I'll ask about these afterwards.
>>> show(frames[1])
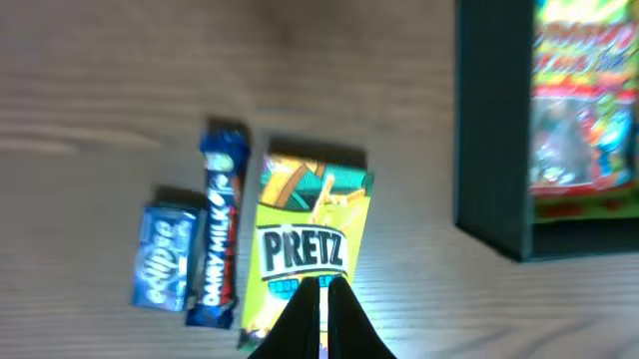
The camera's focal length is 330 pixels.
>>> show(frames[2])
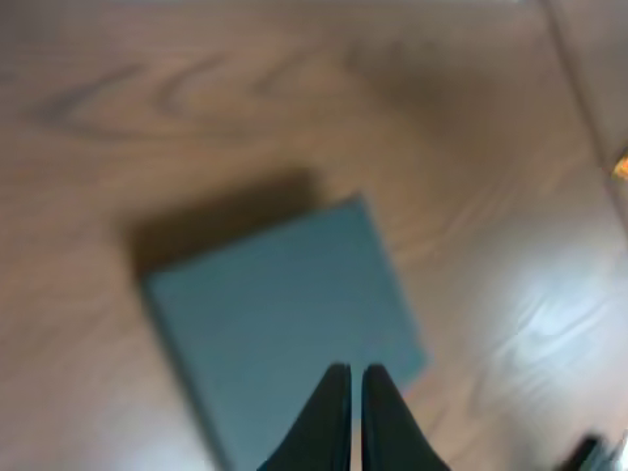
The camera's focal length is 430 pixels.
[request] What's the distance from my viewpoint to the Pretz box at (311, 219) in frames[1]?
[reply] 22.7 cm.
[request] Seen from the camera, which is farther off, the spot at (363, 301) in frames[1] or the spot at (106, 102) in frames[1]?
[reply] The spot at (363, 301) in frames[1].
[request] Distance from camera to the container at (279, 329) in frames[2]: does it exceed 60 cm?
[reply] No.
